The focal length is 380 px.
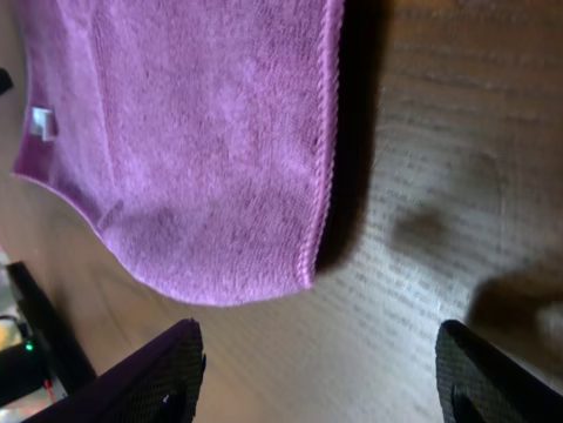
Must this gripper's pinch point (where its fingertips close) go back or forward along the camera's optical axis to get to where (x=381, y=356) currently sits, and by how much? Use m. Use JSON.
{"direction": "forward", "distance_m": 0.023}

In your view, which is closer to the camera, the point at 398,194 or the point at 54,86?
the point at 398,194

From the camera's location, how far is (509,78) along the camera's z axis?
73 millimetres

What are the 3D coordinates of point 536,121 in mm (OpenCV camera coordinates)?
(51, -18, 72)

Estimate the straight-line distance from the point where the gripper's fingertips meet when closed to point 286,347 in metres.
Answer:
0.06

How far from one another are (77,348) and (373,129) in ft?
1.60

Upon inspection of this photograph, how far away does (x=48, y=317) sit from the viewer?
51.2 cm

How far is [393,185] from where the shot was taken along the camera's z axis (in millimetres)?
99

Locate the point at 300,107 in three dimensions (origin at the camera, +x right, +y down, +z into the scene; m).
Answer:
(0.006, -0.030, 0.111)

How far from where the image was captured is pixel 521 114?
73 millimetres

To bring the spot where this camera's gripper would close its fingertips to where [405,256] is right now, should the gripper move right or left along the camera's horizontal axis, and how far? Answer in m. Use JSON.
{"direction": "right", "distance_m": 0.026}

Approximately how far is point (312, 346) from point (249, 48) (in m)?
0.11

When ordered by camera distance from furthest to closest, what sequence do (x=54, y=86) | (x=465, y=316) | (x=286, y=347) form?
(x=54, y=86)
(x=286, y=347)
(x=465, y=316)

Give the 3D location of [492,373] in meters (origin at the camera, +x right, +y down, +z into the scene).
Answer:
(0.038, 0.029, 0.065)

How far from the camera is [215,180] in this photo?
15.4 cm

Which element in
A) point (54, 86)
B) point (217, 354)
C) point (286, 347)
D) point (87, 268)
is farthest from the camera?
point (87, 268)

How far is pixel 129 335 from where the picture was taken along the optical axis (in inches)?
12.04

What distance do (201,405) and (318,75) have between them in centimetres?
21.1

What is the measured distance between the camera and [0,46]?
38.0 cm

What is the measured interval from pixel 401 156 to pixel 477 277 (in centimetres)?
3.5

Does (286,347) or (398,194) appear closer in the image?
(398,194)

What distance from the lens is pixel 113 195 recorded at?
238 mm

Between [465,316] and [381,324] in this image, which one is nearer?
[465,316]

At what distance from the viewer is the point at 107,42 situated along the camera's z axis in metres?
0.20

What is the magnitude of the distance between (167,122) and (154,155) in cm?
2.3

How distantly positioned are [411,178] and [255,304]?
94 mm

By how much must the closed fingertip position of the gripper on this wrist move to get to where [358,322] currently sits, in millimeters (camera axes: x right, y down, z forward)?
(17, 1, 27)
